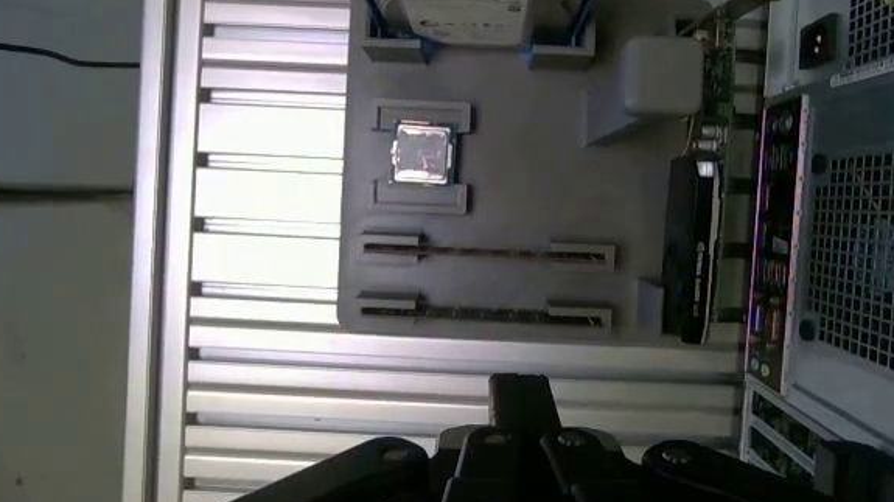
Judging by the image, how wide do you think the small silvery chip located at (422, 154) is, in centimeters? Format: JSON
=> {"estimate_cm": 3.5}
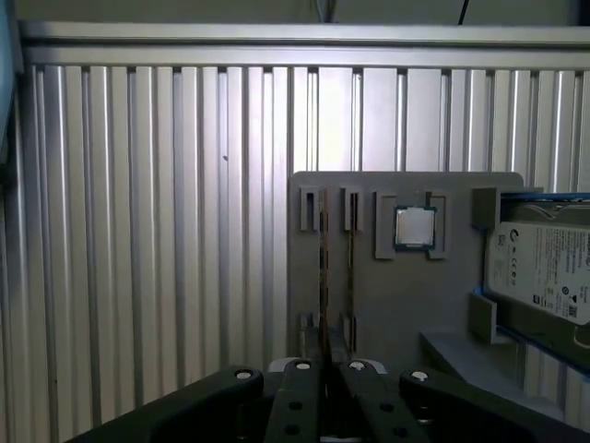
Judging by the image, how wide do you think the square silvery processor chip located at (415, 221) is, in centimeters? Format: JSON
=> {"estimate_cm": 3.4}
